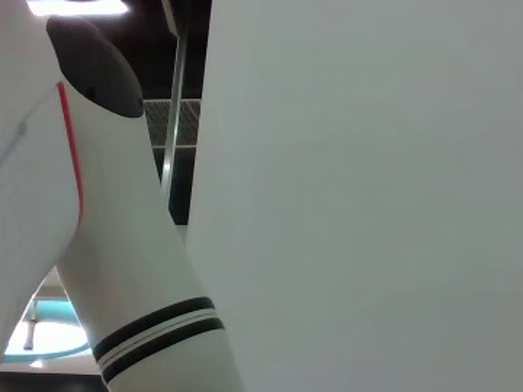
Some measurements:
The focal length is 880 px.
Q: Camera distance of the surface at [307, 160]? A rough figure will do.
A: 0.79 m
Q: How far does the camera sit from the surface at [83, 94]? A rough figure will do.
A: 0.45 m
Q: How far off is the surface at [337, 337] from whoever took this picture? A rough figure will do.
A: 0.74 m
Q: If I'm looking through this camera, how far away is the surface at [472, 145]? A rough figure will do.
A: 0.77 m
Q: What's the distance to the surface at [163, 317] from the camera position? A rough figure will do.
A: 0.46 m
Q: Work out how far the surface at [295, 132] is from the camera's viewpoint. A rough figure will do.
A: 0.80 m
